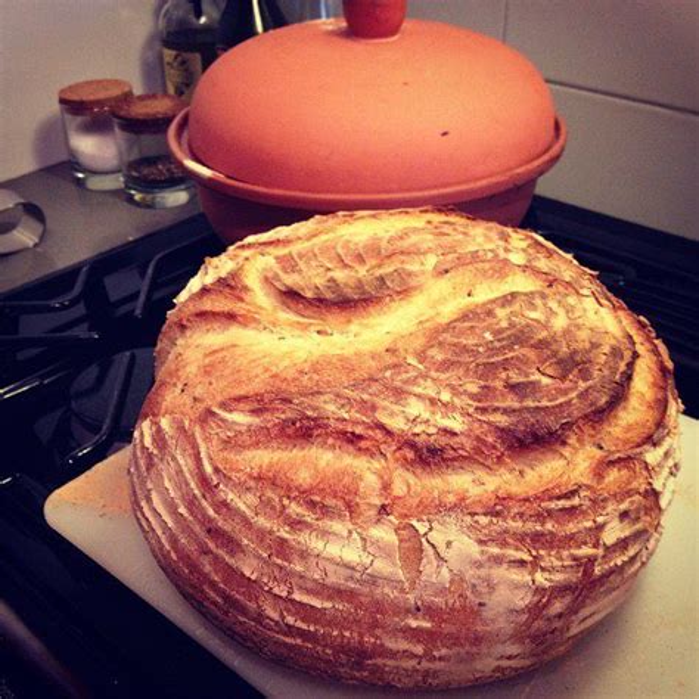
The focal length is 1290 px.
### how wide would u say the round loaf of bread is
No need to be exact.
0.26 meters

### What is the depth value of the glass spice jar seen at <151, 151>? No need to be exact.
1.10 meters

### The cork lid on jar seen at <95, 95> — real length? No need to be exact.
0.06 meters

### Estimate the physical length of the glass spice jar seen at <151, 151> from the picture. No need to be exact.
0.10 meters

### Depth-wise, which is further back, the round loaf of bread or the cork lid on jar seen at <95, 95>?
the cork lid on jar

